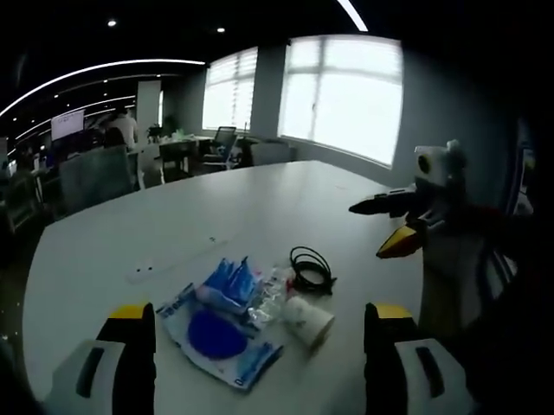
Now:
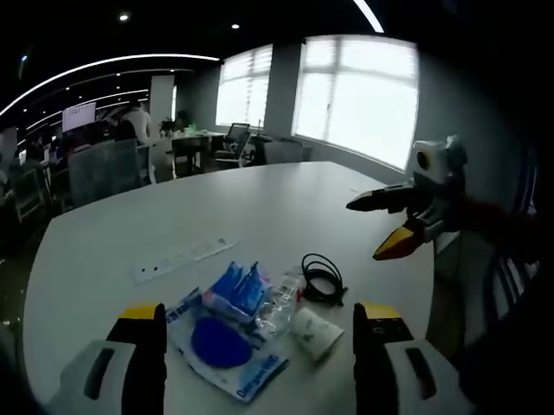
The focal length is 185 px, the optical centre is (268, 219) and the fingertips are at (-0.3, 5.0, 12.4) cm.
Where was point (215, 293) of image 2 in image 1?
[209, 287]
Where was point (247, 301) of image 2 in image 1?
[240, 293]
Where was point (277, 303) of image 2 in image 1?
[268, 293]
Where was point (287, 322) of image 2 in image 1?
[279, 311]
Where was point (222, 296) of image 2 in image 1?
[215, 290]
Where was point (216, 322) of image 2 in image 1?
[211, 314]
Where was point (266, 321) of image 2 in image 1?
[258, 310]
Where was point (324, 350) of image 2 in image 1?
[316, 335]
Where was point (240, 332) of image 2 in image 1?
[234, 323]
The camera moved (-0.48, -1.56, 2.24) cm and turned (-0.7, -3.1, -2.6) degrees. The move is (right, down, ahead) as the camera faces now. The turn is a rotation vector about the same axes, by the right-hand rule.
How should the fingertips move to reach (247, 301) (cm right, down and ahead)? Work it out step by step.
In image 1: (240, 293)
Lens distortion: too large to triangulate
Depth ≈ 31.1 cm
Right of the camera ≈ -3.7 cm
Down from the camera ≈ 14.9 cm
Offset = (right, down, depth) - fingertips = (-3.7, 14.9, 31.1) - (-0.3, 5.0, 12.4) = (-3.4, 9.9, 18.7) cm
If I closed now, would that point be between the fingertips? no
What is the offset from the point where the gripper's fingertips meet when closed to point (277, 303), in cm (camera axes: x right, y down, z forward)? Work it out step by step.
In image 1: (268, 293)
Lens distortion: too large to triangulate
Depth ≈ 31.0 cm
Right of the camera ≈ 1.6 cm
Down from the camera ≈ 15.3 cm
Offset = (right, down, depth) - fingertips = (1.6, 15.3, 31.0) - (-0.3, 5.0, 12.4) = (1.9, 10.3, 18.6) cm
If I closed now, would that point be between the fingertips? no
